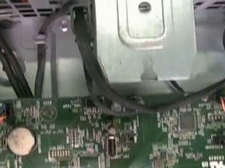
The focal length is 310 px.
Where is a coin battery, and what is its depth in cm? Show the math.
Pixel: (22, 140)
Opposite edges: (7, 141), (36, 141)
Size in the image = 36 - 7 = 29 px
Physical size ≈ 2.1 cm
Depth = focal length * physical size / size in the image = 310 * 2.1 / 29 = 22.4 cm
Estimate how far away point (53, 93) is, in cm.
24.3
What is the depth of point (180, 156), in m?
0.23
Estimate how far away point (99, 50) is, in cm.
14.9
